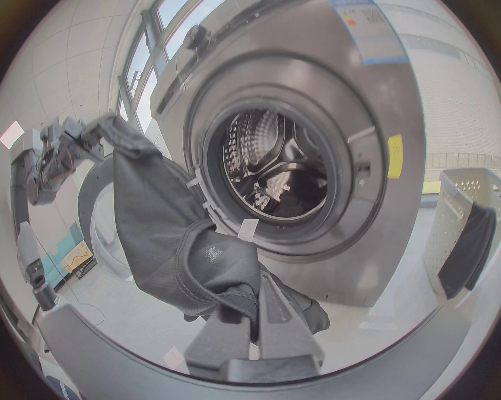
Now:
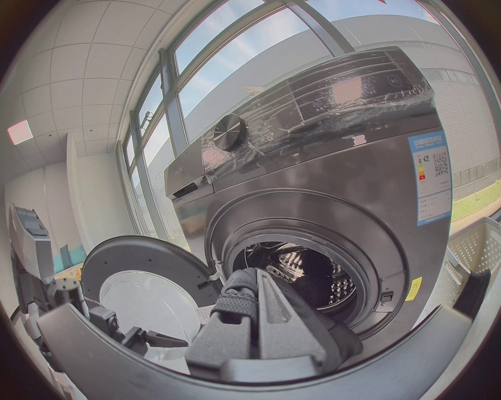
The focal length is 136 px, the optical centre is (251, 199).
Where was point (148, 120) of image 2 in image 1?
[137, 80]
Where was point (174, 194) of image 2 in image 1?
[157, 110]
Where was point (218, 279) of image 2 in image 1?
[197, 184]
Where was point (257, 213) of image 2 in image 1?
[218, 92]
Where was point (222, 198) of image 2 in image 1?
[191, 90]
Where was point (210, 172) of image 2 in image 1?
[181, 71]
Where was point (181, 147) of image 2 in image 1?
hidden
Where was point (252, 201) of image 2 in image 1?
[213, 82]
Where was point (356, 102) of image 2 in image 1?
out of view
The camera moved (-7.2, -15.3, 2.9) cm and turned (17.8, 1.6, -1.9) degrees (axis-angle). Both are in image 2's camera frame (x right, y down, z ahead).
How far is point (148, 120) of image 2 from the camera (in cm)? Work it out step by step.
In image 1: (137, 80)
Lens distortion: too large to triangulate
Estimated depth ≈ 155.1 cm
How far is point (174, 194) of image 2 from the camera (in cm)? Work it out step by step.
In image 1: (157, 110)
Lens distortion: too large to triangulate
Estimated depth ≈ 33.6 cm
